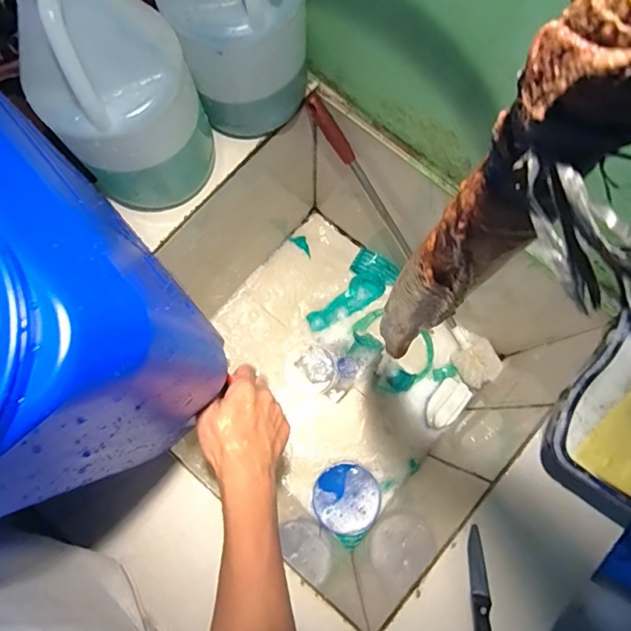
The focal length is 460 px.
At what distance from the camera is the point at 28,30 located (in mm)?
385

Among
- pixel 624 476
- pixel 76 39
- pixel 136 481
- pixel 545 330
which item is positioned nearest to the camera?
pixel 76 39

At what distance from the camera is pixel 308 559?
0.82m

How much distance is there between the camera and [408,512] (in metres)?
0.84

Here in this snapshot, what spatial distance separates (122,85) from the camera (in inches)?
16.42

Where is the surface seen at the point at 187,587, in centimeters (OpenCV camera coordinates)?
(-14.7, 31.2, 52.4)

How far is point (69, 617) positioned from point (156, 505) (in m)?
0.18

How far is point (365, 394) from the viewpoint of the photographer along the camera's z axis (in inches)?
35.94

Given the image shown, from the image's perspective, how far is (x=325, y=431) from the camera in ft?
2.96

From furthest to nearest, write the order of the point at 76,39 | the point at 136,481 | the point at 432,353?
the point at 432,353 → the point at 136,481 → the point at 76,39

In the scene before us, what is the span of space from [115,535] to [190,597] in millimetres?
112

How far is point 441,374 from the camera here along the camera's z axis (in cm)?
89.7

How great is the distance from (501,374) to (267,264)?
0.50 m

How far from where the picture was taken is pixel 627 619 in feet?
2.67

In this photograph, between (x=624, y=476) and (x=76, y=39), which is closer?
(x=76, y=39)

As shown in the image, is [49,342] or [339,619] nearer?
[49,342]

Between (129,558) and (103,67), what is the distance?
19.52 inches

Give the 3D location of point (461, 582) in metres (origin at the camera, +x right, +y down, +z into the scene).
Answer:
(0.157, 0.289, 0.496)

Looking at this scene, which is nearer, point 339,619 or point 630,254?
point 630,254

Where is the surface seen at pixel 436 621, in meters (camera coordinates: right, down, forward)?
(0.129, 0.328, 0.490)

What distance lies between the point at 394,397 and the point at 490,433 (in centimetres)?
18.3

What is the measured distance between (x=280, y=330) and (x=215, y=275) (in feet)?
0.55

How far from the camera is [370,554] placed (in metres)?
0.83
